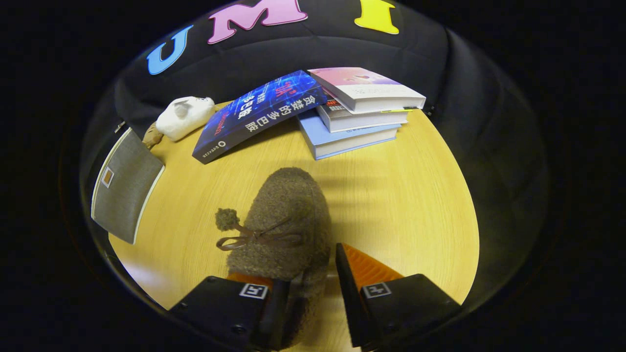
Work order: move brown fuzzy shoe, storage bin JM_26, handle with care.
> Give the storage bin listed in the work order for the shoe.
JM_26
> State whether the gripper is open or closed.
It is open.
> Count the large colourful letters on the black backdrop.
There are three large colourful letters on the black backdrop.
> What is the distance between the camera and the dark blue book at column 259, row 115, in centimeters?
22.9 centimeters
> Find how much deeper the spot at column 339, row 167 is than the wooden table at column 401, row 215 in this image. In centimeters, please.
5.6 centimeters
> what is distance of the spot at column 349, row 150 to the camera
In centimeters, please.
26.4 centimeters
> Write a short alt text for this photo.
A brown fuzzy shoe with a bow sits on a wooden table near some books, seen from a gripper's camera.
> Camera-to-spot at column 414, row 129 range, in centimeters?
29.5 centimeters
